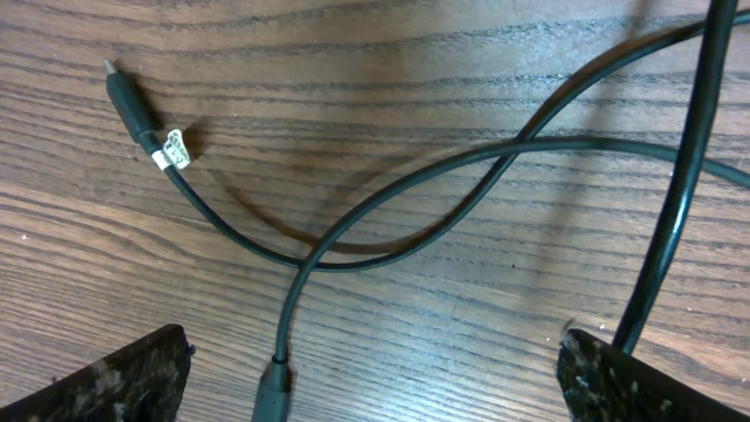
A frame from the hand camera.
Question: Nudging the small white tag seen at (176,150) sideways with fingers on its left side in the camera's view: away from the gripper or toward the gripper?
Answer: toward the gripper

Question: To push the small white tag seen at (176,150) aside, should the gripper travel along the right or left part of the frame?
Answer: left

